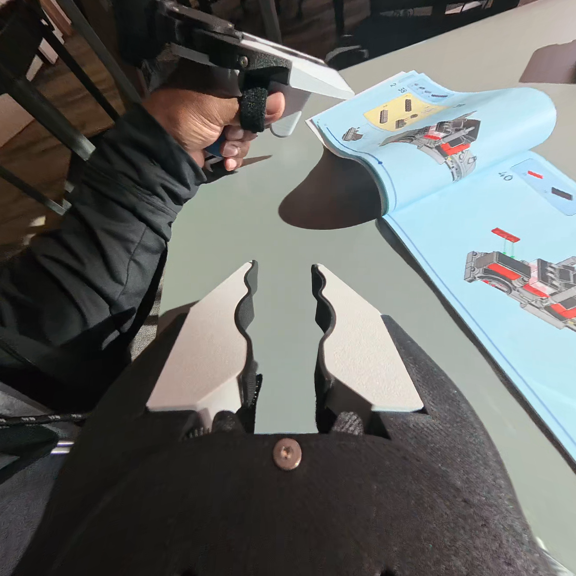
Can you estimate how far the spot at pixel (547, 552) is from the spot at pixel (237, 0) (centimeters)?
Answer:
Roughly 423.5 cm in a straight line.
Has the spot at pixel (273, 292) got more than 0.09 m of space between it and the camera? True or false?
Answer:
true
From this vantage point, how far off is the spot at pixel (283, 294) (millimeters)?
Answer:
It's 201 mm away.
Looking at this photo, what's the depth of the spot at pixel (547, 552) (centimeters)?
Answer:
The camera is 11.2 cm from the spot at pixel (547, 552).
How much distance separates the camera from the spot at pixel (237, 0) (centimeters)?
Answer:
About 267.2 cm.
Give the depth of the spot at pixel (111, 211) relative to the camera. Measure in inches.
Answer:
Looks like 9.2 in.
